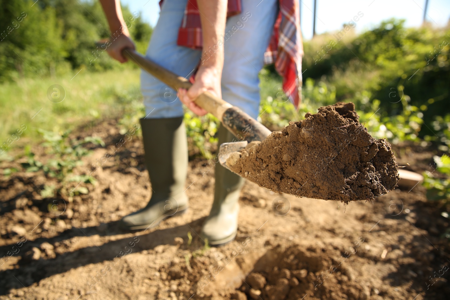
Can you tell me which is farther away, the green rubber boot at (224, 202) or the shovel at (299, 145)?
The green rubber boot

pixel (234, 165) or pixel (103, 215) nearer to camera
Pixel (234, 165)

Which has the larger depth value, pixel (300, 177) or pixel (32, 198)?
Pixel (32, 198)

